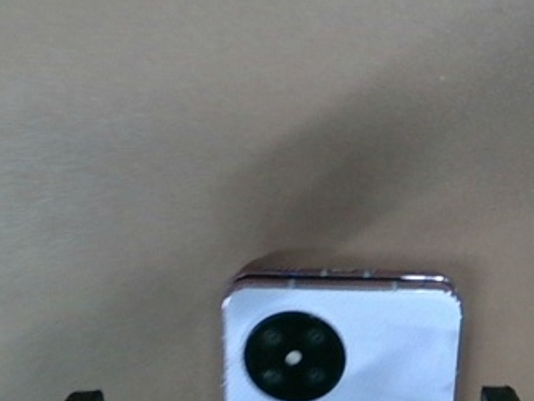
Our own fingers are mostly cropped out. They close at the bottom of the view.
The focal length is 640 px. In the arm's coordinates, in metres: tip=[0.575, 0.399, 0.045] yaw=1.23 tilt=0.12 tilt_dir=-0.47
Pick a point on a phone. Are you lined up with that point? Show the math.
Phone: at (340, 355)
Spot straight below the gripper: (300, 345)
Gap right in the picture ~ 0.012 m
Gap up in the picture ~ -0.004 m
Picture right, in the arm's axes = (cos(yaw), sin(yaw)) = (cos(1.23), sin(1.23)) = (0.334, 0.942)
Picture up, in the arm's axes = (-sin(yaw), cos(yaw)) = (-0.942, 0.334)
Move = gap right * picture right + gap up * picture up = 0.012 * (0.334, 0.942) + (-0.004) * (-0.942, 0.334) = (0.008, 0.010) m
Target = tip + move = (0.575, 0.399) + (0.008, 0.010) = (0.583, 0.409) m
Distance to move = sqrt(0.008**2 + 0.010**2) = 0.013 m
Lined up (within 0.02 m)? 0.013 < 0.02, so yes
